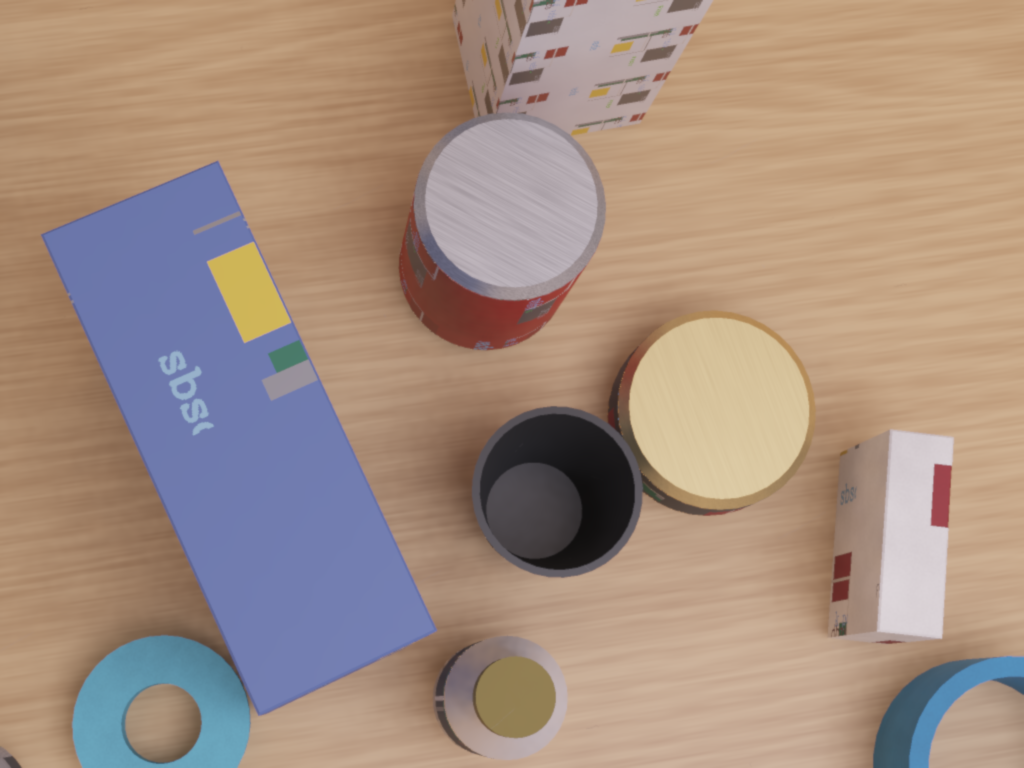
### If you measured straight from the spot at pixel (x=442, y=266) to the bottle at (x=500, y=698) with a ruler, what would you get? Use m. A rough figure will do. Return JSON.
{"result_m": 0.16}

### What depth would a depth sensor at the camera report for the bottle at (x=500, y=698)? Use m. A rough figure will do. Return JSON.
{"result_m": 0.69}

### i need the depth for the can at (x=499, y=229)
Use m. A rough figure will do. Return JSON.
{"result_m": 0.71}

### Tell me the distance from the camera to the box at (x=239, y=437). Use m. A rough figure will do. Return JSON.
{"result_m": 0.60}

